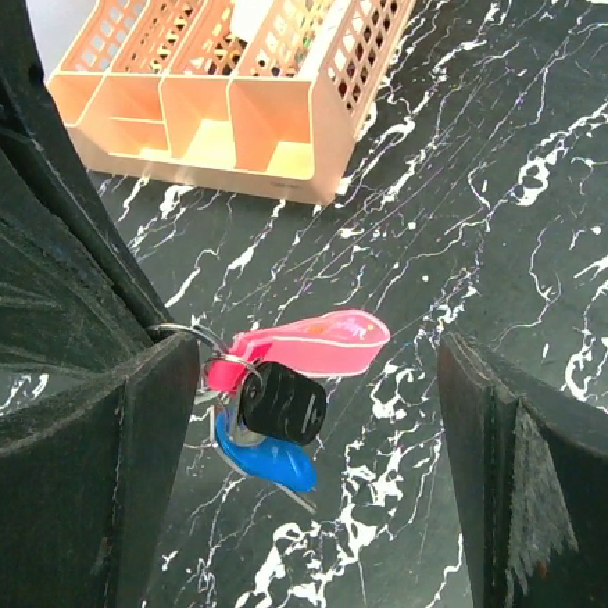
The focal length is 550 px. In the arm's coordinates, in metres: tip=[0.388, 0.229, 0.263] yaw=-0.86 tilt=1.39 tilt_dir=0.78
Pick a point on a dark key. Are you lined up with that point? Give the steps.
Dark key: at (282, 406)
Where the gripper would land, going straight down: (469, 471)
Offset right in the image ≈ -0.019 m
Offset up in the image ≈ -0.011 m, ignoring height (the point only appears above the landing spot because of the viewpoint)
Image right, in the arm's axes = (cos(yaw), sin(yaw)) = (cos(-0.86), sin(-0.86)) = (0.652, -0.758)
Image up, in the arm's axes = (-sin(yaw), cos(yaw)) = (0.758, 0.652)
Move = offset right × image right + offset up × image up = -0.019 × (0.652, -0.758) + (-0.011) × (0.758, 0.652) = (-0.021, 0.007) m
Goal = tip + move = (0.388, 0.229) + (-0.021, 0.007) = (0.367, 0.236) m
Length of the move = √((-0.021)² + 0.007²) = 0.022 m
Lined up (within 0.02 m)? 0.022 ≥ 0.02, so no
